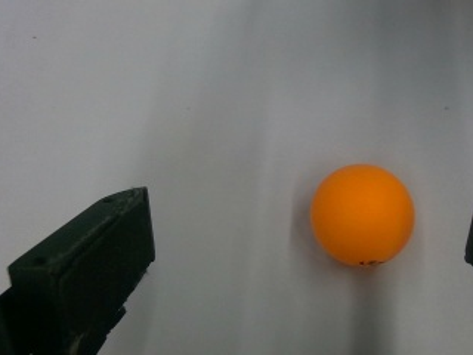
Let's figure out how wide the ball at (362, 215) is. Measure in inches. 1.5
